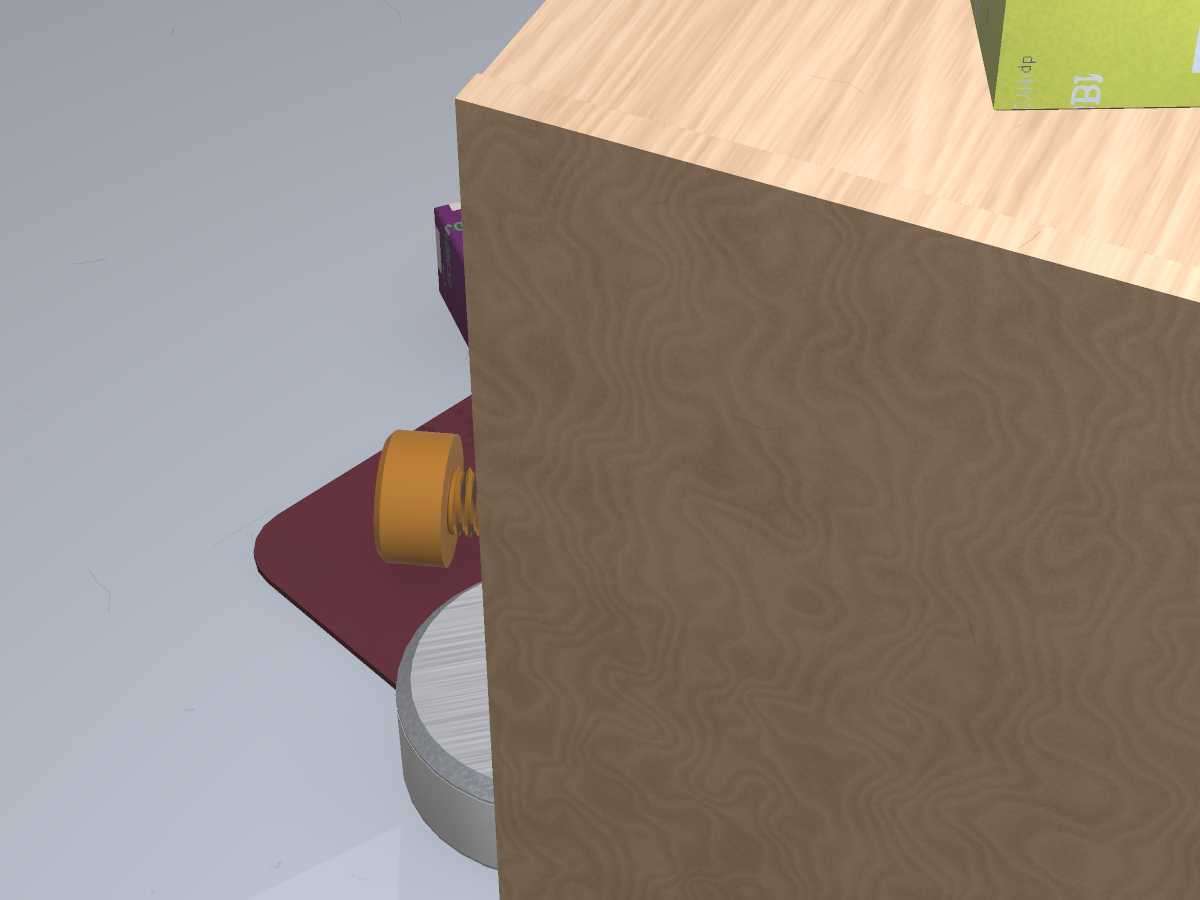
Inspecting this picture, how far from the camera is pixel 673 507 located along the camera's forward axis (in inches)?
17.00

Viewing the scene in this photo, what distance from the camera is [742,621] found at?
0.442m

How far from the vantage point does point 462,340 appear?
819mm

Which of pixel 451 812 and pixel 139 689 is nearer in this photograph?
pixel 451 812

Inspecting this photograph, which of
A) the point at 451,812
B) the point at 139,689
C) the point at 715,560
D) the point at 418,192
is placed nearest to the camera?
the point at 715,560

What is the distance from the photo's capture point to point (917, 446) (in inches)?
15.70

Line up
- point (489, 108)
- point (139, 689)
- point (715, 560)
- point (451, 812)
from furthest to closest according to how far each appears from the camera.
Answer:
1. point (139, 689)
2. point (451, 812)
3. point (715, 560)
4. point (489, 108)

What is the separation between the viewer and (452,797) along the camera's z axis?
2.128ft

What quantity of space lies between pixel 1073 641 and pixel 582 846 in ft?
0.431

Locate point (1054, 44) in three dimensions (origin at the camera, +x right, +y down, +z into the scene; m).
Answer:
(0.067, -0.060, 0.383)

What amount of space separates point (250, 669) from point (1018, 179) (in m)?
0.387

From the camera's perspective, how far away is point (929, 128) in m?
0.389

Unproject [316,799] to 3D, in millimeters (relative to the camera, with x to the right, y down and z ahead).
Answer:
(-75, 92, 684)

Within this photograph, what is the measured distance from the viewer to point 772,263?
388 mm

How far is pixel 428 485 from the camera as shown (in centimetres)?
71.8

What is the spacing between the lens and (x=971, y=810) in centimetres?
44.8

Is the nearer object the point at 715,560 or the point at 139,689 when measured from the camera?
the point at 715,560

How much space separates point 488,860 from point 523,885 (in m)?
0.136

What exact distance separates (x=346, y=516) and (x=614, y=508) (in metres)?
0.329

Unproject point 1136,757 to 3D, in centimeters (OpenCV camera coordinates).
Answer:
(8.7, 5.0, 42.1)

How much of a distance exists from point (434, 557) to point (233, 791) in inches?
3.46

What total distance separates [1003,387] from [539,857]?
0.174m
